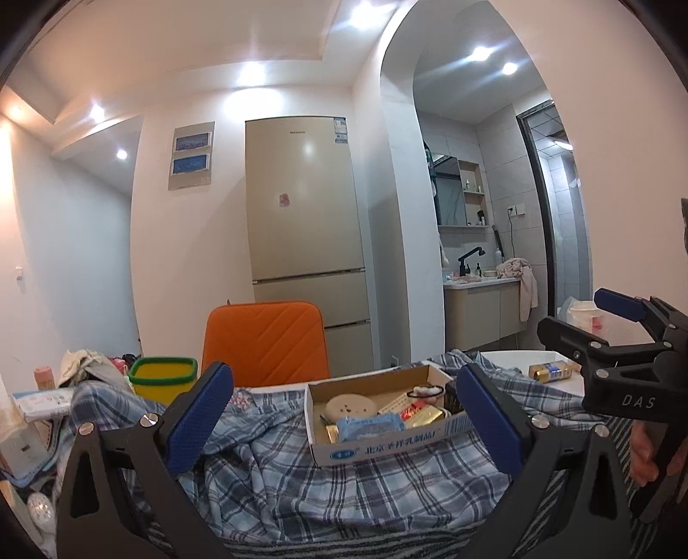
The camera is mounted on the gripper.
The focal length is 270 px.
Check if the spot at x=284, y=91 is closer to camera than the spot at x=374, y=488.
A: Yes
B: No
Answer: B
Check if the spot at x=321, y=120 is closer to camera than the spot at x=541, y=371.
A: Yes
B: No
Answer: B
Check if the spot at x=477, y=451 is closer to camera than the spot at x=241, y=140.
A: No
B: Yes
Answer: B
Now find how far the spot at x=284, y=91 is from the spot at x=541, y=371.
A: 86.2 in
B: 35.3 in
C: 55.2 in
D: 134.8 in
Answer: A
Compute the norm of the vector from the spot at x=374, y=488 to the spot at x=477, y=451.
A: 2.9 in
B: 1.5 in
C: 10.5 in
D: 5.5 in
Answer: D
